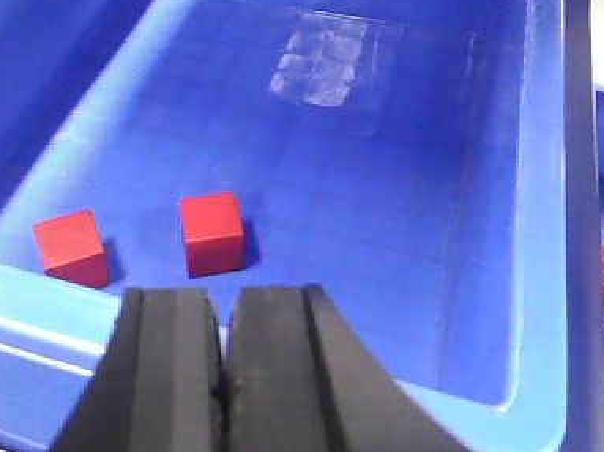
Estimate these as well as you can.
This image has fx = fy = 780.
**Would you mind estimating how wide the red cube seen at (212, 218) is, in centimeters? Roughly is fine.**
4 centimeters

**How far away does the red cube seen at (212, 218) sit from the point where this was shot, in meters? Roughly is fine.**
0.47 meters

